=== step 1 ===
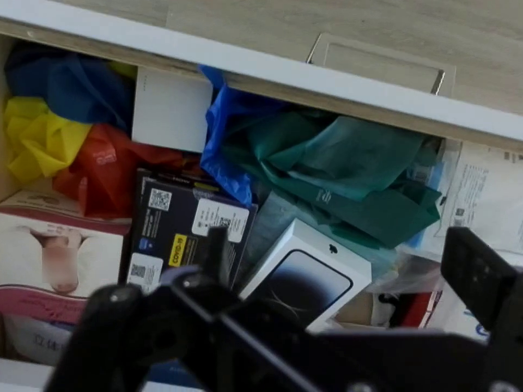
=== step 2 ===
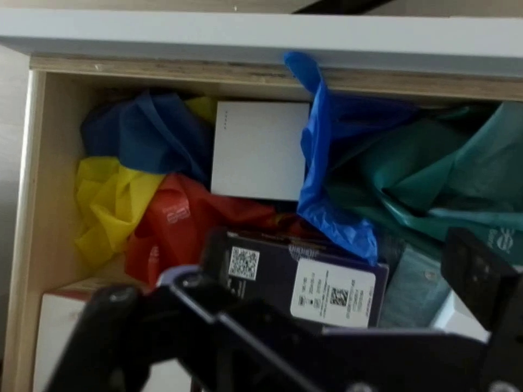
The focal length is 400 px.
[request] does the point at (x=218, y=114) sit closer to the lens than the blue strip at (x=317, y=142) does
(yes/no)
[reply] no
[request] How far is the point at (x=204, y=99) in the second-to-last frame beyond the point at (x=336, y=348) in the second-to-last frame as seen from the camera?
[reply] 0.304 m
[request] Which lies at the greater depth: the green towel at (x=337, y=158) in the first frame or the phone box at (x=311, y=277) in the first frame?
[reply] the phone box
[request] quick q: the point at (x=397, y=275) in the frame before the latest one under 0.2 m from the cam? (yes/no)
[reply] no
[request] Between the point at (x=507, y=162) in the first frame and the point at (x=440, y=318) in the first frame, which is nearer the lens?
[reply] the point at (x=507, y=162) in the first frame
